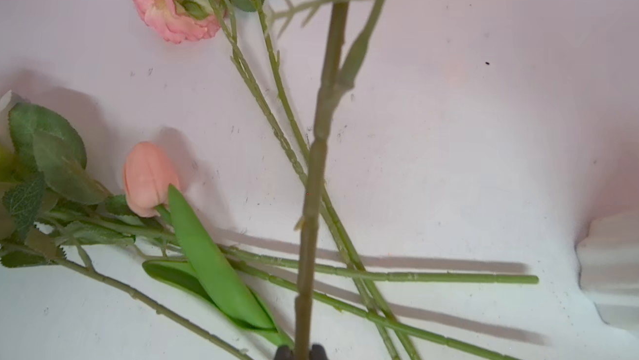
If the image were rotated by four quarter turns, would the pink flower at (151, 174) sit on the right or left?
a. left b. right
a.
If something struck the pink flower at (151, 174) on its left as seen in the photo, would the pink flower at (151, 174) move toward the edge or the middle of the frame?
a. the edge b. the middle
b.
